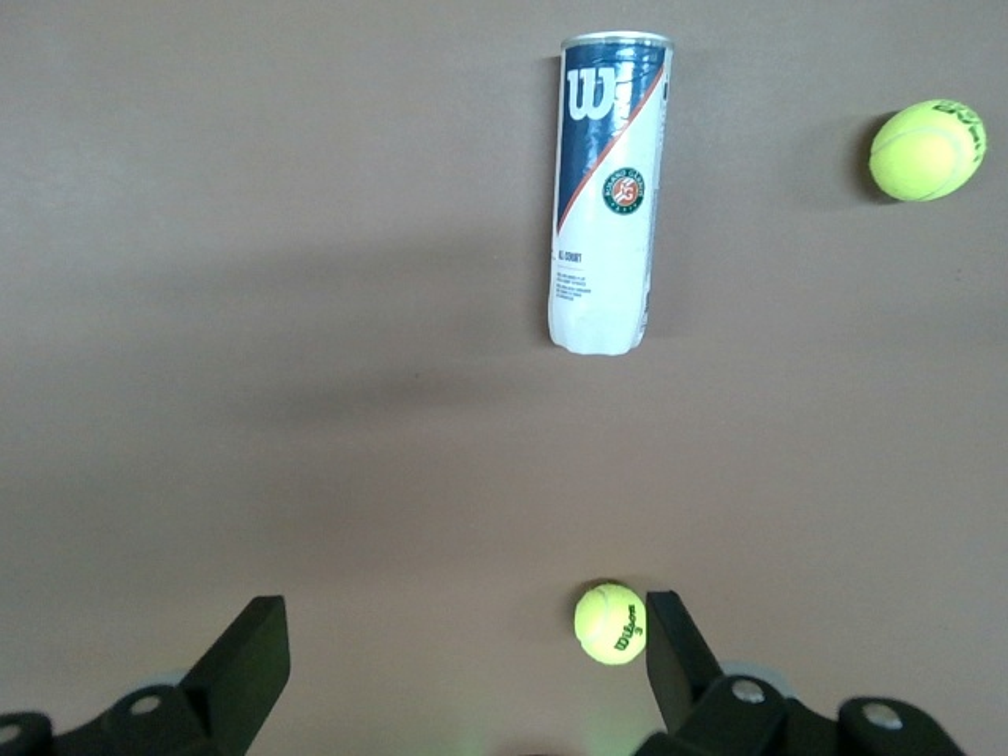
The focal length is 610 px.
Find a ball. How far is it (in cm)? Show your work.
Position in the image: (930, 148)
Opposite edges: (894, 117), (961, 184)
Size in the image = √((961 − 894)² + (184 − 117)²) = 95 px
Physical size ≈ 6.5 cm
Depth = focal length × physical size ÷ size in the image = 610 × 6.5 ÷ 95 = 41.7 cm
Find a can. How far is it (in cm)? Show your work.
Position in the image: (615, 71)
Opposite edges: (600, 353), (618, 32)
Size in the image = √((618 − 600)² + (353 − 32)²) = 322 px
Physical size ≈ 20.8 cm
Depth = focal length × physical size ÷ size in the image = 610 × 20.8 ÷ 322 = 39.4 cm
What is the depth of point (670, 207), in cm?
47.6
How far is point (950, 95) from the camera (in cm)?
44.6
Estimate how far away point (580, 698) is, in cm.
63.0
